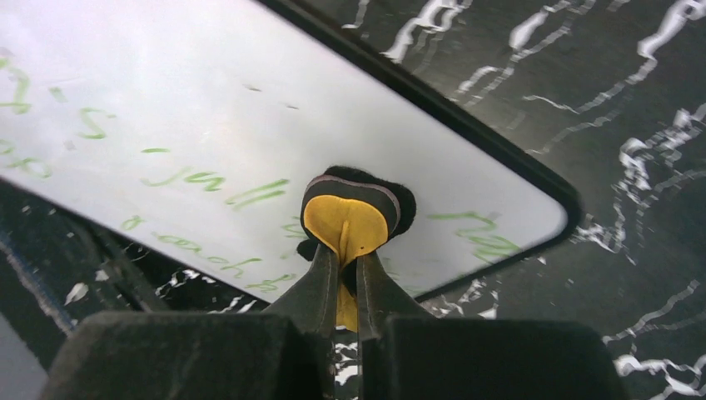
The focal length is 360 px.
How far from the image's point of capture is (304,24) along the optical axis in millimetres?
94

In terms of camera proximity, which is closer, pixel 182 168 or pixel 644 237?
pixel 182 168

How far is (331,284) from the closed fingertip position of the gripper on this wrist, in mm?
51

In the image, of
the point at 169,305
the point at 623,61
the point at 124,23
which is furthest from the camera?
the point at 169,305

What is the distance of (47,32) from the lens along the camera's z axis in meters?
0.120

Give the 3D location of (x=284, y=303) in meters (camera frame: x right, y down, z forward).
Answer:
(-0.016, 0.023, 0.085)

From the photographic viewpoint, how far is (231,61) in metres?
0.109

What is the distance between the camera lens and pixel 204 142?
0.141 m

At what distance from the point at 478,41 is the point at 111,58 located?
0.674 feet

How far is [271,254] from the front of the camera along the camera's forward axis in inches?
7.82

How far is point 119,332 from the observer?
0.034 meters

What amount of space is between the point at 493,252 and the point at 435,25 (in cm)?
16.6

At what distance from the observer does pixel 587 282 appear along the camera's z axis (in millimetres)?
234

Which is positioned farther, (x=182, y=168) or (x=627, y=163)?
(x=627, y=163)

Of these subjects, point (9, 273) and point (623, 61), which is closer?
point (623, 61)

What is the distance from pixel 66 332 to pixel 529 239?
396mm

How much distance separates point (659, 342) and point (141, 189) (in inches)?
12.65

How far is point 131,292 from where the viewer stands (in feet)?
1.037

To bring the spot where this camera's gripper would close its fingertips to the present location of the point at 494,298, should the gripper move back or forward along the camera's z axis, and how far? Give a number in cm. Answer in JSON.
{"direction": "forward", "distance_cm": 9.8}

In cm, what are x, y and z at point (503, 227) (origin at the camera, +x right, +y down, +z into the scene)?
(5.5, 0.9, 13.2)

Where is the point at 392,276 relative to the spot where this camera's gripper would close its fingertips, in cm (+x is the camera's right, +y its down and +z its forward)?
(2.7, 1.8, 3.0)

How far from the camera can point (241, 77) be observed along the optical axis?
112 mm

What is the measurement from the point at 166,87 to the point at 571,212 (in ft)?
0.471

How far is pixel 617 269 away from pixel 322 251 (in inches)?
8.20

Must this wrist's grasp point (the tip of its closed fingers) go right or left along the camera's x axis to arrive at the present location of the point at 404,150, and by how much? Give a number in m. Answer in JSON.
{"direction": "right", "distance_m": 0.024}

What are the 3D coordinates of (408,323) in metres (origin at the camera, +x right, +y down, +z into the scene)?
(0.005, 0.012, 0.035)

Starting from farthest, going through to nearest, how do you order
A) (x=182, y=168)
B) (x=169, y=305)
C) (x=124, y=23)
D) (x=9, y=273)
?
(x=9, y=273), (x=169, y=305), (x=182, y=168), (x=124, y=23)
